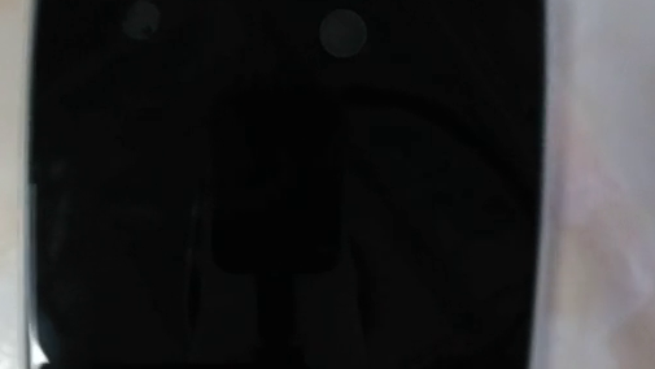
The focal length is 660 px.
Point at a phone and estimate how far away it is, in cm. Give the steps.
Position in the image: (287, 99)
Opposite edges: (29, 171), (541, 171)
Size in pixels = 541 - 29 = 512 px
Physical size: about 6.9 cm
Depth = focal length * physical size / size in pixels = 660 * 6.9 / 512 = 8.9 cm
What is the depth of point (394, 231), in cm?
8.4
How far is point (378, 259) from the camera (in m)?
0.084
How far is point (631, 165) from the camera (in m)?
0.094
